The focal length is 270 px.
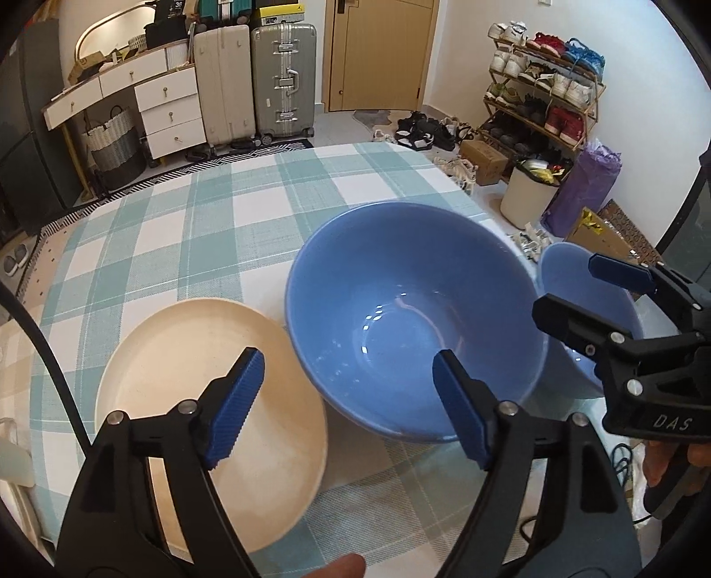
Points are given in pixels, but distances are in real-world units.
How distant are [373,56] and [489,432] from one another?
2.958 m

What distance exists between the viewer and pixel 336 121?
2.137 meters

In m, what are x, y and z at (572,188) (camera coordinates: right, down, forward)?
(1.364, -0.552, 1.175)

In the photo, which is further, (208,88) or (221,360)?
(208,88)

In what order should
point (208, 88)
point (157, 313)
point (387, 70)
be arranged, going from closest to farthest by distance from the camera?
point (157, 313) → point (208, 88) → point (387, 70)

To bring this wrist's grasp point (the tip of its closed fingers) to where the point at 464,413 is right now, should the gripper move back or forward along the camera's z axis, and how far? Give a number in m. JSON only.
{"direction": "back", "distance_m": 0.051}

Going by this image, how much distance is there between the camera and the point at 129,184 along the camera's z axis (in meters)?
1.445

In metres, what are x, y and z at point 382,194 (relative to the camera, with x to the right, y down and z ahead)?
(0.060, -0.146, 0.459)

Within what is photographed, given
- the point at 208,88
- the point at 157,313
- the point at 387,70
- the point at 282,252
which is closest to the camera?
the point at 157,313

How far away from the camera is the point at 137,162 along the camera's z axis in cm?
146.0

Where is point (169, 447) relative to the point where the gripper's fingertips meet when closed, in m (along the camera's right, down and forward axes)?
(-0.048, 0.010, -0.079)

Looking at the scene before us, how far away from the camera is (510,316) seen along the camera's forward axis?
0.215 meters

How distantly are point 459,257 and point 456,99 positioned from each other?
9.260ft

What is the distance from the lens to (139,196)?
1.414 ft

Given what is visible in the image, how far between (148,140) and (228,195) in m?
1.691

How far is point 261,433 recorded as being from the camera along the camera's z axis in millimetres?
193

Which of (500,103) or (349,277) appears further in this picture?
(500,103)

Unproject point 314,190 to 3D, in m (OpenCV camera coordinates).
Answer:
(-0.059, -0.153, 0.451)

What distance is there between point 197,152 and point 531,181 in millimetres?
2164

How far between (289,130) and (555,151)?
1.936 m

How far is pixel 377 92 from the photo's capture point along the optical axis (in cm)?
234.9

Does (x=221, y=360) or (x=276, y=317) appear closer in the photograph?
(x=221, y=360)

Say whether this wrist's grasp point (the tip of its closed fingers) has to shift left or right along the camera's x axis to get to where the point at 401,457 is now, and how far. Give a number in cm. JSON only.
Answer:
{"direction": "right", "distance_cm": 4.5}

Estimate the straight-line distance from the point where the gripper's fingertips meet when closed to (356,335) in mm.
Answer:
117

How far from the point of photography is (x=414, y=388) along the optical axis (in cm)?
22.1

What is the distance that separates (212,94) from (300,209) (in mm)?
1652

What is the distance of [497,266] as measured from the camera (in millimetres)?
233
